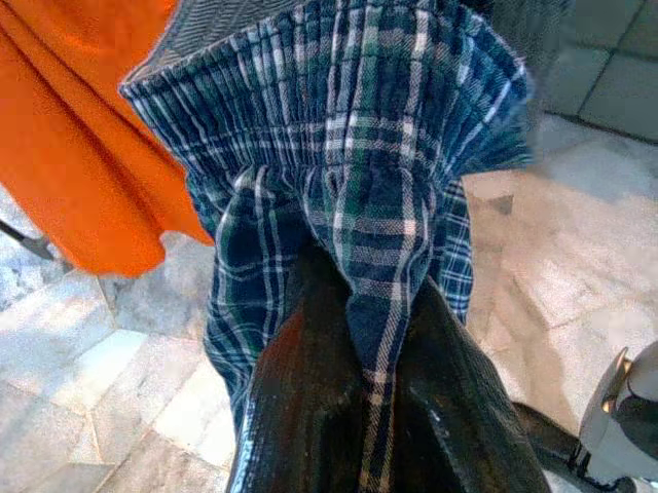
> How far is the point at x=122, y=472 from where the picture was taken (cm)?
About 71.0 cm.
> What distance separates the point at x=122, y=472 from the cloth at x=360, y=185 (cm)?
About 83.9 cm.
> The point at x=289, y=57 is how far from the camera (cm)?
About 7.6 cm.
> How far would I have to move to get from the point at x=7, y=363 to the point at x=132, y=288 in a straight line (cm)?
About 27.8 cm.
